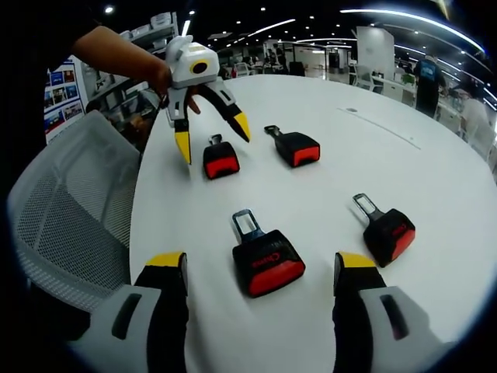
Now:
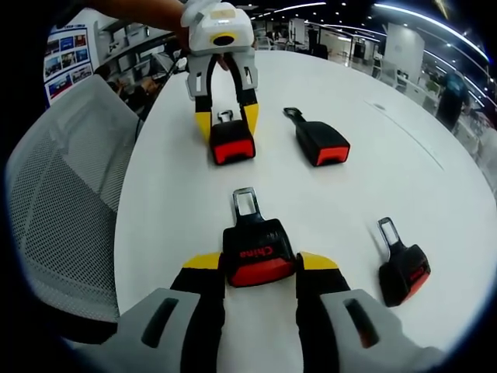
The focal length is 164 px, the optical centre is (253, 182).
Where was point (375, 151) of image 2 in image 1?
[348, 147]
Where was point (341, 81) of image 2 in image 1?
[315, 95]
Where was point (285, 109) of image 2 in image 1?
[265, 128]
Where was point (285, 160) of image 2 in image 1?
[268, 167]
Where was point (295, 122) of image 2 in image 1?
[274, 136]
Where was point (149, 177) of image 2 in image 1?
[155, 196]
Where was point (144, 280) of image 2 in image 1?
hidden
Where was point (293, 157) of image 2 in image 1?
[274, 164]
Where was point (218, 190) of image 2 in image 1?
[216, 197]
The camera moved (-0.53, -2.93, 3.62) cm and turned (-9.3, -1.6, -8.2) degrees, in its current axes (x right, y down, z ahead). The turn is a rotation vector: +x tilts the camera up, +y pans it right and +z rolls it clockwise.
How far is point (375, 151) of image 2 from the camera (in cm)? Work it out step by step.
Same point in image 1: (348, 147)
Lens distortion: too large to triangulate
Depth: about 20.5 cm
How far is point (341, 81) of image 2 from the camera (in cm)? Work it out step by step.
Same point in image 1: (315, 95)
Lens distortion: too large to triangulate
Depth: about 48.5 cm
